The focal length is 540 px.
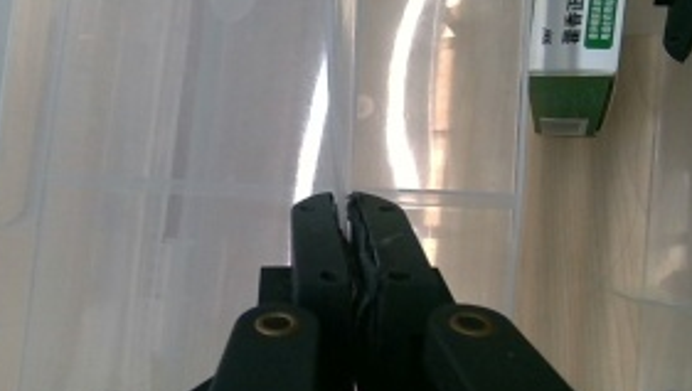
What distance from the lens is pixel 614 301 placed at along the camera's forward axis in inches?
10.17

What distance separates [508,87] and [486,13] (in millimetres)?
43

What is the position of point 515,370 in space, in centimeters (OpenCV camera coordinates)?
(2.0, 2.1, 6.4)

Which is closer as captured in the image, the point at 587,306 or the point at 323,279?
the point at 323,279

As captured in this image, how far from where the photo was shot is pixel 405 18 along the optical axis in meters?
0.31

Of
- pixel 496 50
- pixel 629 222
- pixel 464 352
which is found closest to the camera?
pixel 464 352

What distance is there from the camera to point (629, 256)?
0.848ft

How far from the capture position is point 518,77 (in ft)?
0.93

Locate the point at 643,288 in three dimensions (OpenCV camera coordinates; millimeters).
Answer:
(134, 43, 255)

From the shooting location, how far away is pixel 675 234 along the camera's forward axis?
9.98 inches

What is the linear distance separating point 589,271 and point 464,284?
0.06 metres

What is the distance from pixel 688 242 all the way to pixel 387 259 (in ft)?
0.72

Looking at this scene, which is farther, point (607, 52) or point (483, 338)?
point (607, 52)

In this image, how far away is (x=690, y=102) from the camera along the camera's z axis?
10.16 inches

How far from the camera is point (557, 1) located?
7.34 inches

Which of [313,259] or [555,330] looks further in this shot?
[555,330]

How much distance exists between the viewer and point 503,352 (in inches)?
2.68

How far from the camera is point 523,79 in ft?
0.92

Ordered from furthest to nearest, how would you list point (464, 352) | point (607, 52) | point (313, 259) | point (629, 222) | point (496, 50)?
point (496, 50) → point (629, 222) → point (607, 52) → point (313, 259) → point (464, 352)

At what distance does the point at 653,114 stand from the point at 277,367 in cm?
25.5

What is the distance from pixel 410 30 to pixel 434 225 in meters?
0.11

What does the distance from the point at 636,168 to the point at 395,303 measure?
223 mm

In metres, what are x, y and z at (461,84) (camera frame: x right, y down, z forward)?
(0.060, -0.059, 0.293)
